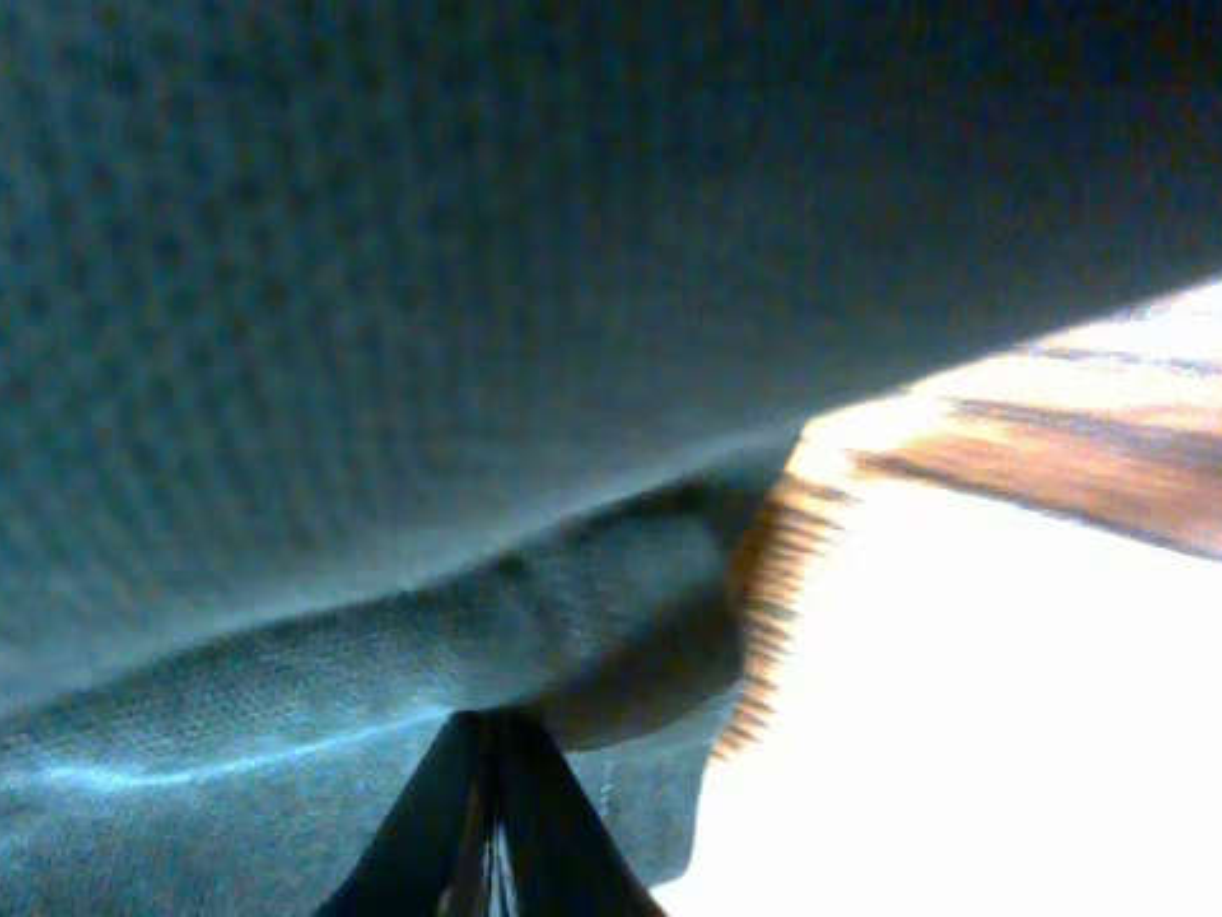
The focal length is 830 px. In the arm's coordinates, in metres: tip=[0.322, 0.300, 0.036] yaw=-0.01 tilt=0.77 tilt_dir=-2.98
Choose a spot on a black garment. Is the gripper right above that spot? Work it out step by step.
Black garment: pixel (225, 304)
Going straight down, the gripper lands at: (694, 583)
Error right in the picture ≈ -0.021 m
Error up in the picture ≈ 0.053 m
Picture right, in the arm's axes = (cos(yaw), sin(yaw)) = (cos(-0.01), sin(-0.01)) = (1.000, -0.010)
Picture up, in the arm's axes = (-sin(yaw), cos(yaw)) = (0.010, 1.000)
Move = error right * picture right + error up * picture up = -0.021 * (1.000, -0.010) + 0.053 * (0.010, 1.000) = (-0.020, 0.053) m
Target = tip + move = (0.322, 0.300) + (-0.020, 0.053) = (0.302, 0.353) m
Distance to move = sqrt((-0.020)^2 + 0.053^2) = 0.057 m
Lined up (within 0.02 m)? 0.057 >= 0.02, so no
